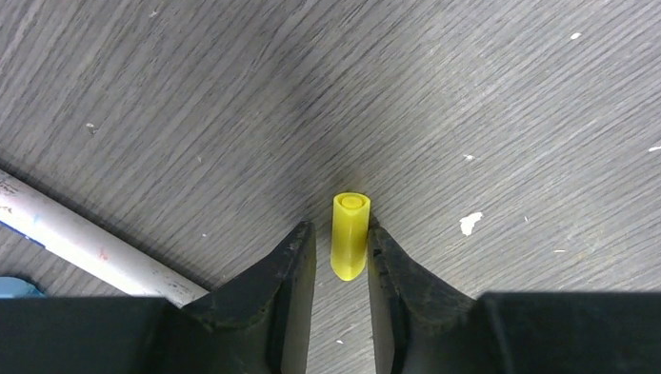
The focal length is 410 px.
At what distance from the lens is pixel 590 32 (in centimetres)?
10.7

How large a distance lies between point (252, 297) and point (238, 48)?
72mm

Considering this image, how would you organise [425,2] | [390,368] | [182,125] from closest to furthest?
[390,368] → [425,2] → [182,125]

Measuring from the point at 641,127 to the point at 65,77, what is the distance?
0.572 feet

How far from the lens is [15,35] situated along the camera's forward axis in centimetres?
11.8

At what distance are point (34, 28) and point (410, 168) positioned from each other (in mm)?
116

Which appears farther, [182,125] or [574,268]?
[574,268]

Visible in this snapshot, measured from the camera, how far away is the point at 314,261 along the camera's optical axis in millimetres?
144

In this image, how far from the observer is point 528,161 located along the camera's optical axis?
0.129 meters

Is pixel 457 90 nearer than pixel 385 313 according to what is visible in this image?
No

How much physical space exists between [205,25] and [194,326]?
0.309 feet

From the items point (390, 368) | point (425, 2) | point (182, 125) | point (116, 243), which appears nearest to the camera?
point (390, 368)

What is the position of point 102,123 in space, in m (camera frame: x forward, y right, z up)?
(0.132, -0.072, 0.020)

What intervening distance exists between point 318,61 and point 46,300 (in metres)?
0.095

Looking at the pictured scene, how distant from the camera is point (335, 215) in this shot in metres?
0.139

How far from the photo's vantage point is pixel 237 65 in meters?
0.118

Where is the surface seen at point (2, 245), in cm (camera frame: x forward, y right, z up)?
(16.4, -12.8, -2.3)

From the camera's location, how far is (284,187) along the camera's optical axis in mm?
141

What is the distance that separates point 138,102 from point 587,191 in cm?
14.7

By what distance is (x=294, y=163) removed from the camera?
135 mm

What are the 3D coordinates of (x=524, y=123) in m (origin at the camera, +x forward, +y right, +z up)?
(0.122, 0.059, 0.019)

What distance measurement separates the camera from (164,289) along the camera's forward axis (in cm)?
15.5
